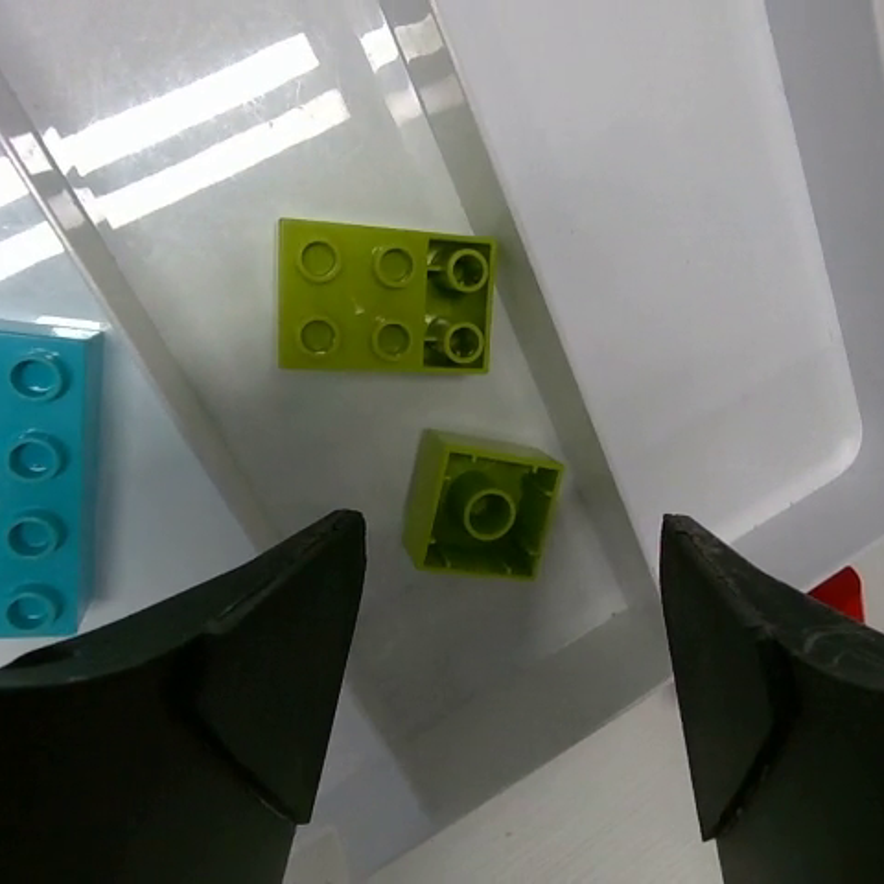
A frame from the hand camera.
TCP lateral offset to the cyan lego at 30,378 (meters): left by 0.092
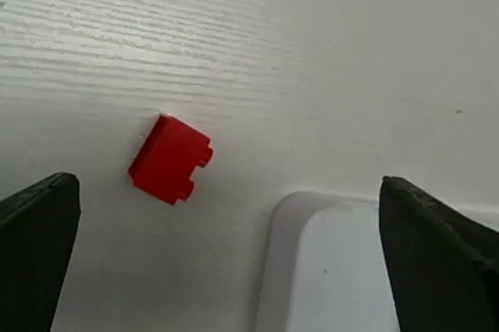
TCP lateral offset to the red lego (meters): left by 0.024
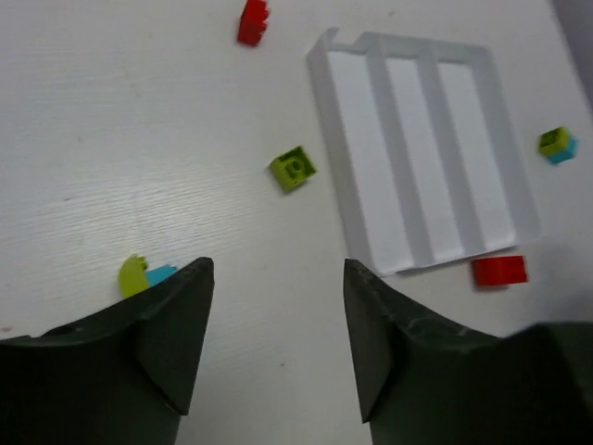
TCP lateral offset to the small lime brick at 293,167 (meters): right by 0.008
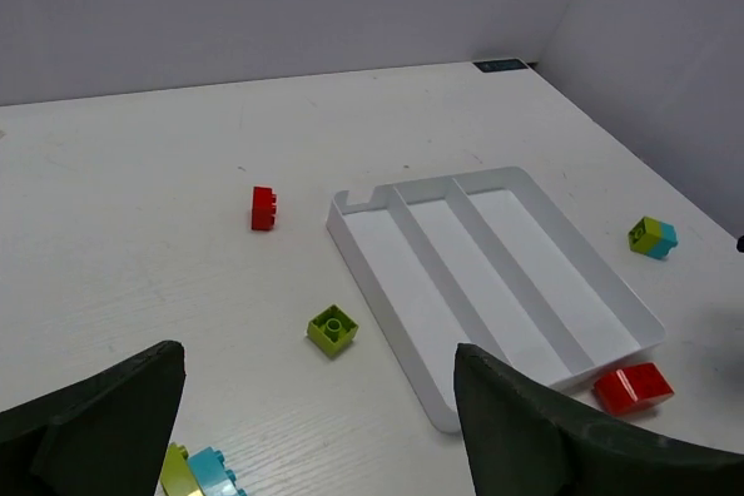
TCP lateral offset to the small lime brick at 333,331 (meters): right by 0.004
